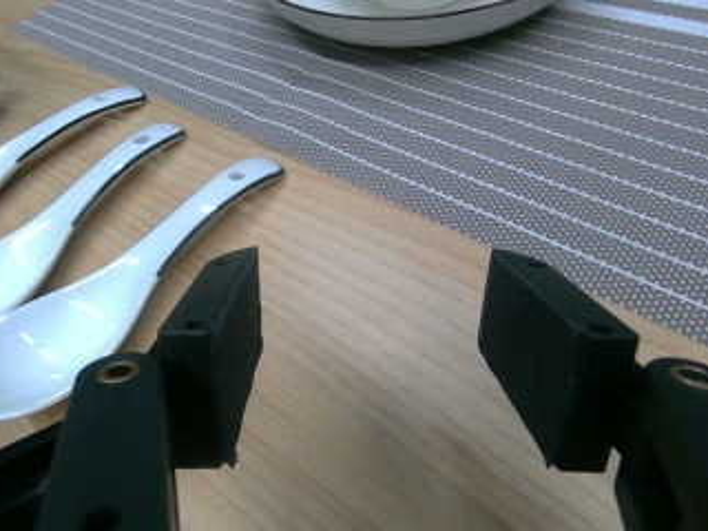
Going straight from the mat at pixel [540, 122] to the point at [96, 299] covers 18 cm.
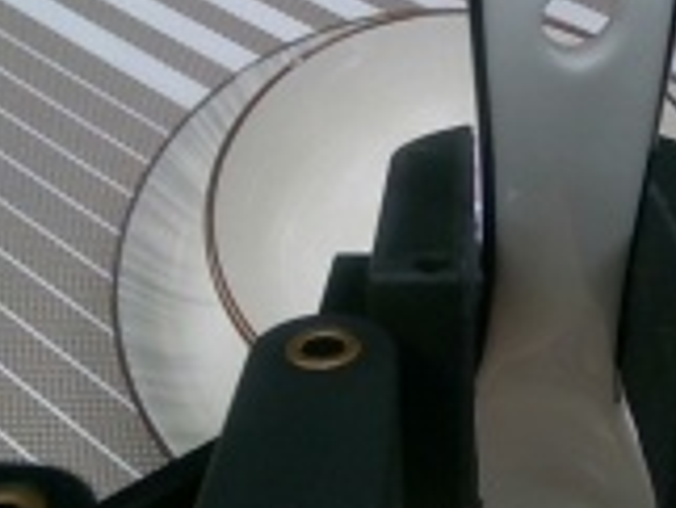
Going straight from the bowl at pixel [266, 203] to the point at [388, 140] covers 4 cm.
